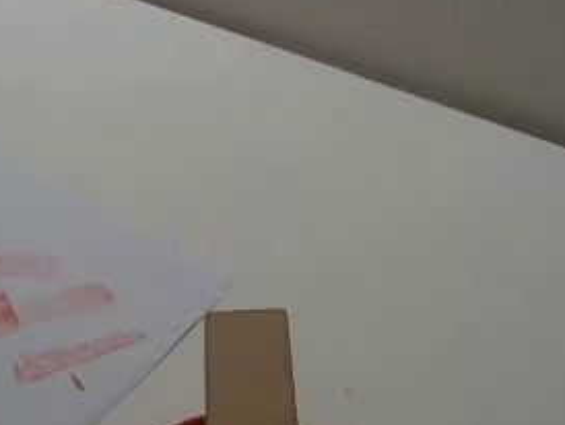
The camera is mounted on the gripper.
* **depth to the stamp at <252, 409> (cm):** 16
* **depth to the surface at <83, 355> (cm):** 25
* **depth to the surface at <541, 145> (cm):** 36
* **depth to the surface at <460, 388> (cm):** 26
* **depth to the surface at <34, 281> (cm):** 27
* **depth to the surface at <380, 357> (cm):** 27
